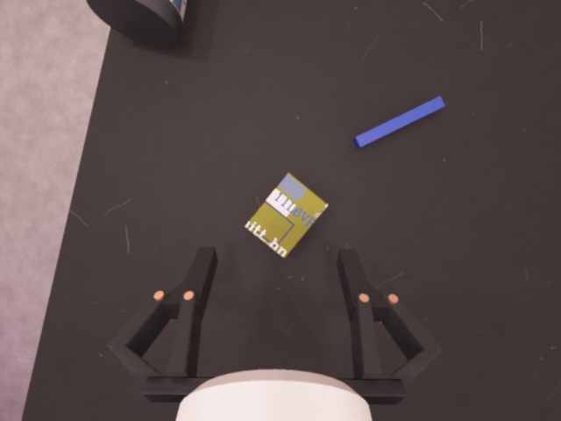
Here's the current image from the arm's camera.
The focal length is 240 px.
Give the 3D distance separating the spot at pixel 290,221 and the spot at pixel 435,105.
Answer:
16.1 cm.
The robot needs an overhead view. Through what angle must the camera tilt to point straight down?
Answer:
3°.
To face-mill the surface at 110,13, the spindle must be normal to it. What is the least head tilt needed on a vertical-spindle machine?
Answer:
90°.
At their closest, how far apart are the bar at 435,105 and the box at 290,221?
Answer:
5.7 cm.
